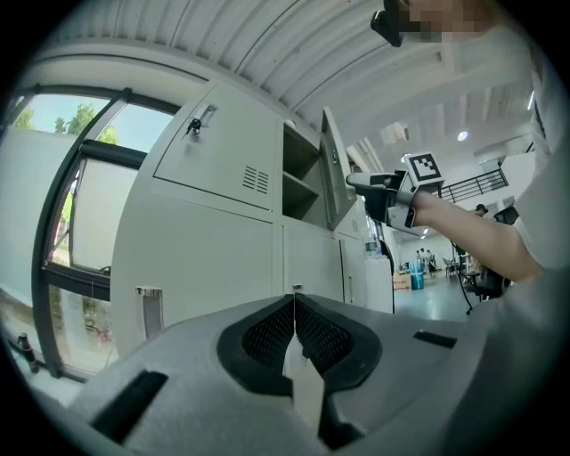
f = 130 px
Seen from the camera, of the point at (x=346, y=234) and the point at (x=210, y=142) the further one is the point at (x=346, y=234).
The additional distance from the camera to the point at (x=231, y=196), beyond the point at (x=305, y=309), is 17 cm.
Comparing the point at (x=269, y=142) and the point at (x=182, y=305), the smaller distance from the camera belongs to the point at (x=182, y=305).
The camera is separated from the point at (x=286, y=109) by 120 cm.
